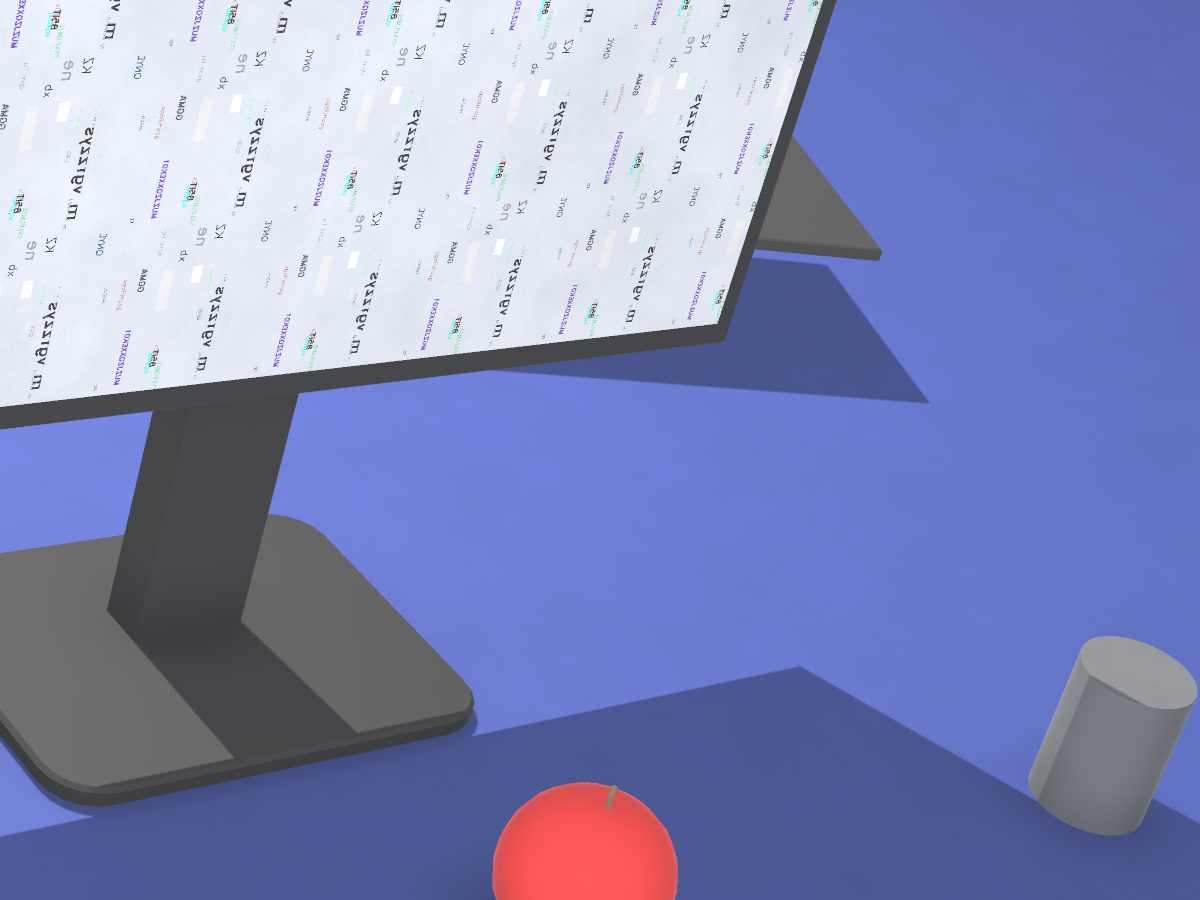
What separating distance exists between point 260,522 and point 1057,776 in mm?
393

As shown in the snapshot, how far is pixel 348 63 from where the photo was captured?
1249mm

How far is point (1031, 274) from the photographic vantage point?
2.013m

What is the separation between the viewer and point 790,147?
1868 mm

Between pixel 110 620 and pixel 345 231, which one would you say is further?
pixel 110 620

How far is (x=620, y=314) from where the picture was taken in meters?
1.432

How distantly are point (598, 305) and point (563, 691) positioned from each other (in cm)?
18.1

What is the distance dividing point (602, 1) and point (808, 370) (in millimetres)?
525

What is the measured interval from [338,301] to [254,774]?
0.669ft

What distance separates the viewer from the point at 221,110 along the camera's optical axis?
4.013ft

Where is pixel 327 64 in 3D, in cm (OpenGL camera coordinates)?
(-10.8, 15.3, -124.3)

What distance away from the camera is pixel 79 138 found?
1189 millimetres

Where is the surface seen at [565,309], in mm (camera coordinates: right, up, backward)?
(-16, 63, -1407)

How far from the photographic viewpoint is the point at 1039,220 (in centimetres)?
209.4

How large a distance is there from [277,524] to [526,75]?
0.288 meters

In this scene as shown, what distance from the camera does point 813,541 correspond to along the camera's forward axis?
1.635m

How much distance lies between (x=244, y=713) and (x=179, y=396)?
0.148m

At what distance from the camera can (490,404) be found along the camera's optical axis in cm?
166.8

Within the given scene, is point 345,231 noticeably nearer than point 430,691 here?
Yes

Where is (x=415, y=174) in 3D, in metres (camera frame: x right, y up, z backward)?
(-0.077, 0.115, -1.305)
